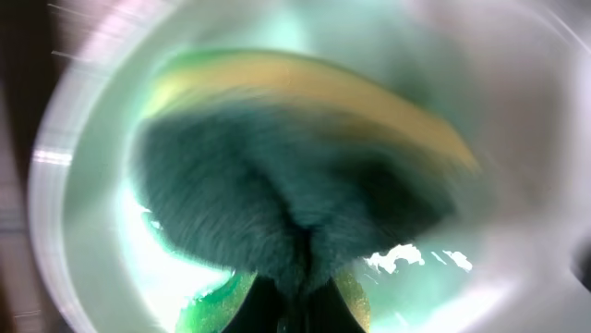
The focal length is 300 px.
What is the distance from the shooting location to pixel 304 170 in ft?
0.28

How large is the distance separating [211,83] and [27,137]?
0.05 m

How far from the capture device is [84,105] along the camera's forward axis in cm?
7.7

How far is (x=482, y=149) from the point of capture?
0.297ft

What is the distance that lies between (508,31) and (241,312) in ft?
0.31

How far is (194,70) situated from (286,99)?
0.02 m

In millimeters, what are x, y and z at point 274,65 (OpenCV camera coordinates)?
(-5, -25, 74)

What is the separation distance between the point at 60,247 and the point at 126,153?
0.04m

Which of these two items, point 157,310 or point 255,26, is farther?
point 157,310

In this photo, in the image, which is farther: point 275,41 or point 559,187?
point 559,187

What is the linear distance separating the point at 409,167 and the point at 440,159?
1.0cm

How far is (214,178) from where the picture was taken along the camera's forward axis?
0.09m

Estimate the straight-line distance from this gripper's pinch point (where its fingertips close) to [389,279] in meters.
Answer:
0.04

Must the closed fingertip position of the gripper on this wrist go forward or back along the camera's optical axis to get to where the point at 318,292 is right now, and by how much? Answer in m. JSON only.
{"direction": "back", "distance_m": 0.020}

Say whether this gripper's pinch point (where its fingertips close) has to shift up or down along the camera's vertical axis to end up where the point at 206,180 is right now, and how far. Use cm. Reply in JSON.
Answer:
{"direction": "up", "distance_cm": 3.0}

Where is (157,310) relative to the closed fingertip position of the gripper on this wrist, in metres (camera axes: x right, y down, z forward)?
(-0.049, 0.018, 0.013)

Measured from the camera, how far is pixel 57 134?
79 mm

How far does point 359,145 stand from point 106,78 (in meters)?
0.07

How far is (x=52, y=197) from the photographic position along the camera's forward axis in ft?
0.28

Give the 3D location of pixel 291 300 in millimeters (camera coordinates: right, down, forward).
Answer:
(-1, 32, 72)

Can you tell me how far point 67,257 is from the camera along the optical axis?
9.5 cm

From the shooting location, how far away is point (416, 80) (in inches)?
3.12

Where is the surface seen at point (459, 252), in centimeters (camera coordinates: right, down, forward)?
(5.9, 3.1, 10.8)

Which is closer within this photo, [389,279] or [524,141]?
[524,141]

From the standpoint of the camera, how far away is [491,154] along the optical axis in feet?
0.30
